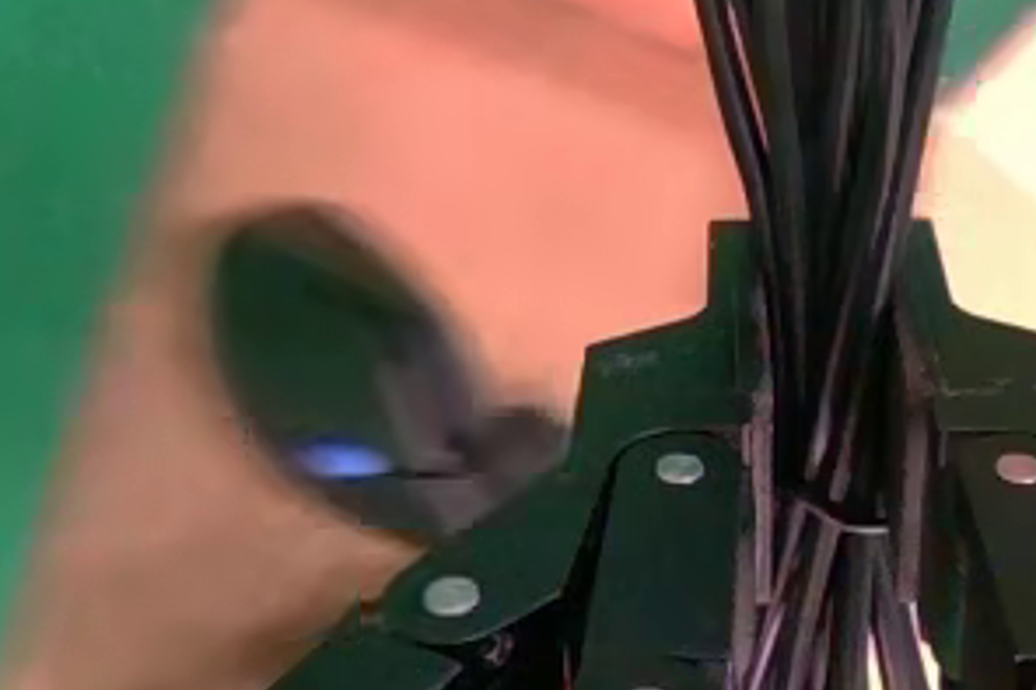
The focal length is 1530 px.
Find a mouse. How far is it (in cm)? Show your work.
Pixel: (348, 380)
Endpoints: (275, 465), (433, 301)
Size in the image = √((433 − 275)² + (465 − 301)²) = 228 px
True size ≈ 5.2 cm
Distance = focal length × true size ÷ size in the image = 1530 × 5.2 ÷ 228 = 34.9 cm
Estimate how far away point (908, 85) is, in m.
0.141
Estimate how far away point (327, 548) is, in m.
0.357
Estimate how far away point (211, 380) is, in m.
0.342
